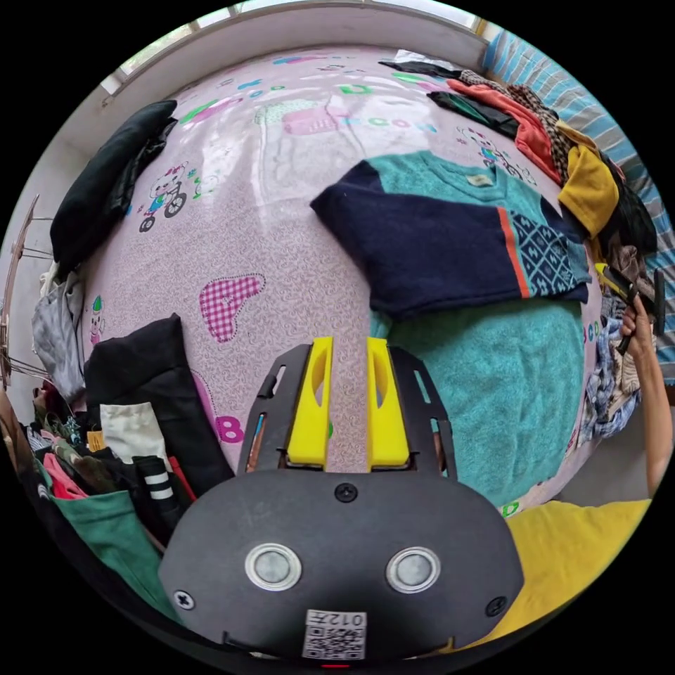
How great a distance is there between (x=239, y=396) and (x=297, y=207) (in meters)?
0.222

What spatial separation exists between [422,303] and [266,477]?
16.5 centimetres

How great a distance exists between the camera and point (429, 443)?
0.065 meters

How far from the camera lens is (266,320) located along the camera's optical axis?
7.58 inches

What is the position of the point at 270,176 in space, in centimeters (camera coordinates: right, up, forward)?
(-9.2, 22.3, 19.7)

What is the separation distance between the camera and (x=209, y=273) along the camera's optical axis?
19.4cm

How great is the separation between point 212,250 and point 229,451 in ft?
0.787

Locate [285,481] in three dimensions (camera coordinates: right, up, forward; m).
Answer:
(-0.016, -0.040, 0.048)

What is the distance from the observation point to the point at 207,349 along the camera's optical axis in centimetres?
19.1

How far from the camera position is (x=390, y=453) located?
0.063 meters

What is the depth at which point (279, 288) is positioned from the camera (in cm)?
19.3

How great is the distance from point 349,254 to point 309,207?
0.259ft

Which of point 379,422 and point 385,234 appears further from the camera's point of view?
point 385,234

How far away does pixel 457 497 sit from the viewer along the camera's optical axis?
1.65 inches

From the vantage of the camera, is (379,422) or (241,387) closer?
(379,422)

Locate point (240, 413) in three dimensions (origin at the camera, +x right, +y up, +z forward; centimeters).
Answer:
(-10.7, -7.5, 19.1)

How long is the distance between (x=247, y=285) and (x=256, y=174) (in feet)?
0.559

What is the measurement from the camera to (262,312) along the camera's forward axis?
19.3cm

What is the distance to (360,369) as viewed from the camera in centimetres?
19.3

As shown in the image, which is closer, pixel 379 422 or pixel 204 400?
pixel 379 422

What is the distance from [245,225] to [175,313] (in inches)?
5.32
